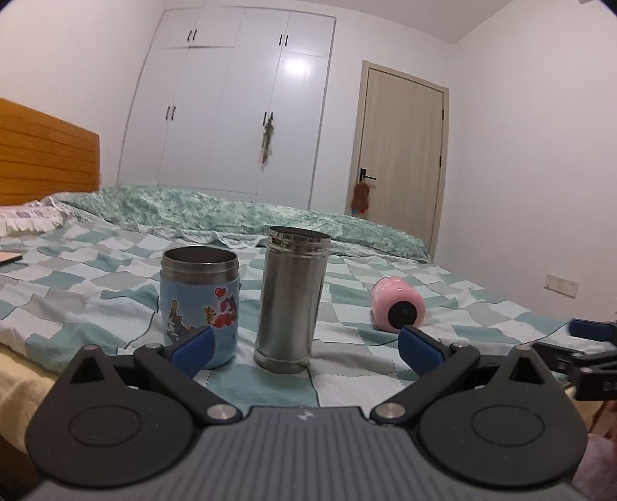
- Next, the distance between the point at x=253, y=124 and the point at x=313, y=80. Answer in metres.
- roughly 0.659 metres
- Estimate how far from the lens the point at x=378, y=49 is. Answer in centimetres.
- 217.0 centimetres.
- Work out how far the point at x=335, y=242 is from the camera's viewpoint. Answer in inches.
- Close to 45.0 inches.
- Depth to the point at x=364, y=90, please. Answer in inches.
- 87.8 inches from the camera.
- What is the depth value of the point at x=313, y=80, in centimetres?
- 216.3 centimetres from the camera.
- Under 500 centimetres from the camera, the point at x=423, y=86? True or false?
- true
